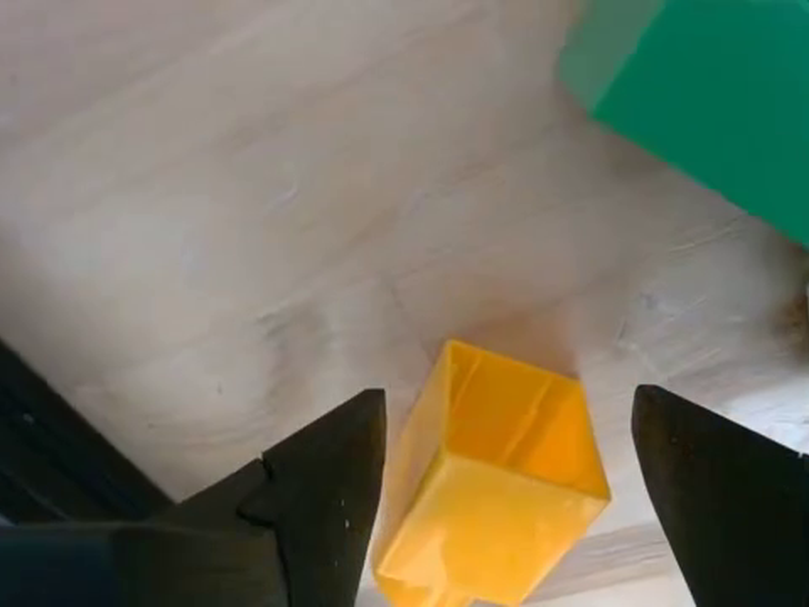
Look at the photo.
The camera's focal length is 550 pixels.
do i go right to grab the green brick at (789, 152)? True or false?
True.
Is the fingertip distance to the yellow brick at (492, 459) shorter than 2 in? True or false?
True.
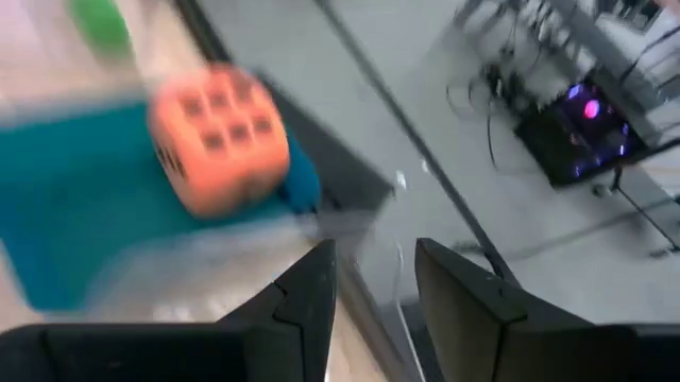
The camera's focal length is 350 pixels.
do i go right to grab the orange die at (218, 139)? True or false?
False.
